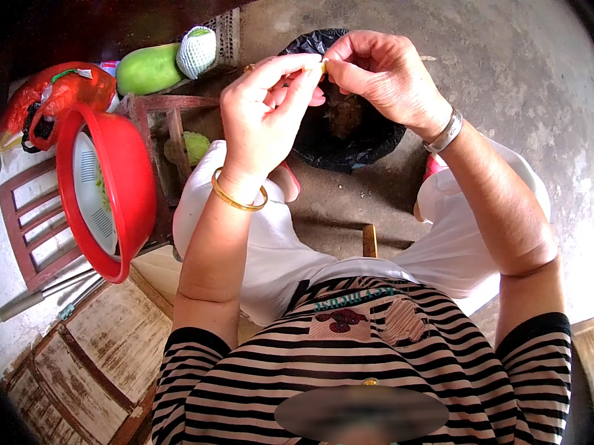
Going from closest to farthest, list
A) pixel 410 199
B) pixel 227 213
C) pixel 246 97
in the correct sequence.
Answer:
1. pixel 246 97
2. pixel 227 213
3. pixel 410 199

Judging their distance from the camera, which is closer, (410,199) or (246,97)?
(246,97)

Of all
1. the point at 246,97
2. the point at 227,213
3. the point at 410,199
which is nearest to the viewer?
the point at 246,97

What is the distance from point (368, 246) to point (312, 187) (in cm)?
26.6

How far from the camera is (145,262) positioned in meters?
1.300

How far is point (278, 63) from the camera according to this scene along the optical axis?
142mm

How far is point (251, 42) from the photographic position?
0.578m

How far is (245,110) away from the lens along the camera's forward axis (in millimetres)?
151

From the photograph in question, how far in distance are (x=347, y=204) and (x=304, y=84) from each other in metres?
0.604

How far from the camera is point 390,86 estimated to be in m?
0.143

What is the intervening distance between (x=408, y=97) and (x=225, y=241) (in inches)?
8.68

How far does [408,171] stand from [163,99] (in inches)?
28.75

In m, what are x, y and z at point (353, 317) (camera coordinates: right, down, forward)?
(0.062, 0.107, 0.236)

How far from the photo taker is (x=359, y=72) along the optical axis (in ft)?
0.473

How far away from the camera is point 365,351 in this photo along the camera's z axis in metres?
0.175

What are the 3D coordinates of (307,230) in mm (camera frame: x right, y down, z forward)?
(37, 31, 826)

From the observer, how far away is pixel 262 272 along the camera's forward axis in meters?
0.363

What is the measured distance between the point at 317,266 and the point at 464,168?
12.95 inches

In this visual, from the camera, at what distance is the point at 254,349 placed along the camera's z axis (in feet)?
0.666

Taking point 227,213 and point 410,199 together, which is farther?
point 410,199

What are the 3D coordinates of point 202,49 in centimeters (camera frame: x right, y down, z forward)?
(-27.0, -47.6, 45.5)

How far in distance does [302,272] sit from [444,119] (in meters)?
0.338
